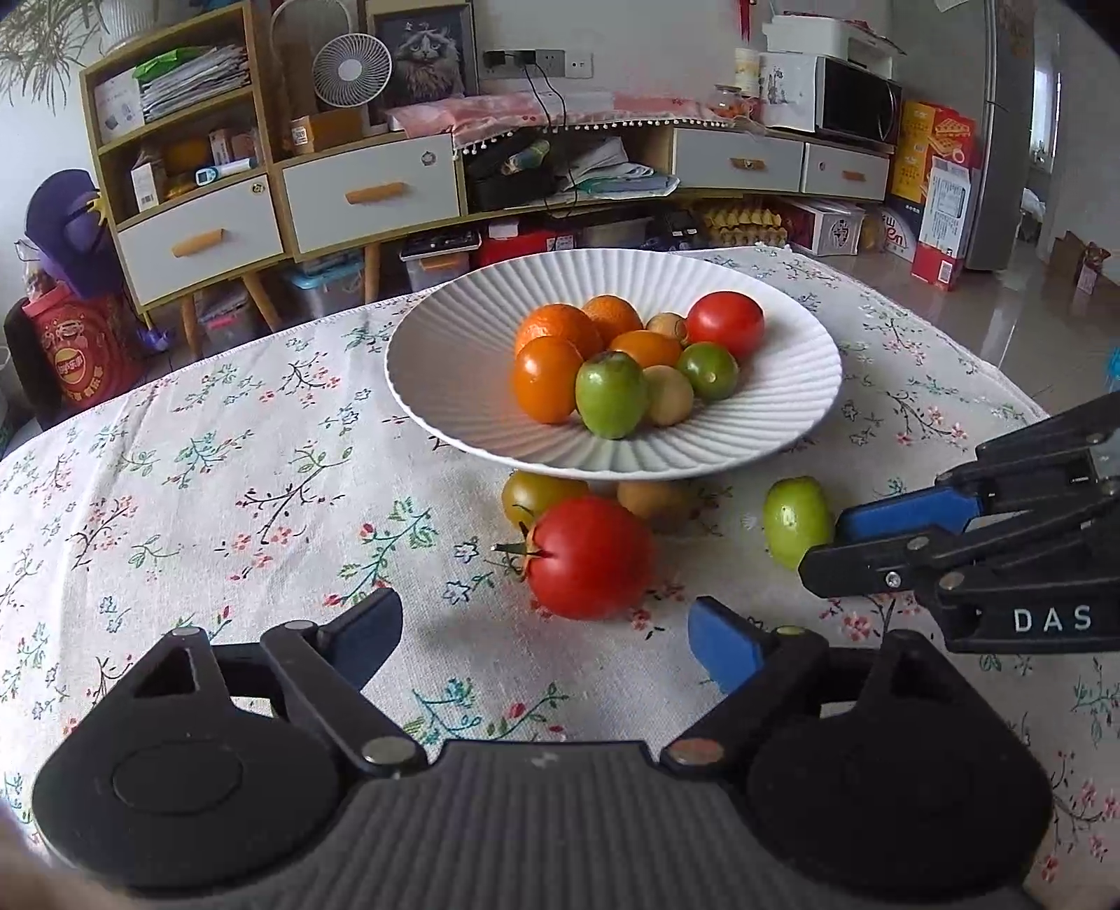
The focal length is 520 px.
The green fruit @ column 612, row 396: how wide? Answer in millimeters.
~28 mm
Work out which of the green fruit @ column 612, row 396 and the red tomato @ column 725, row 317 is closer to the camera.
the green fruit
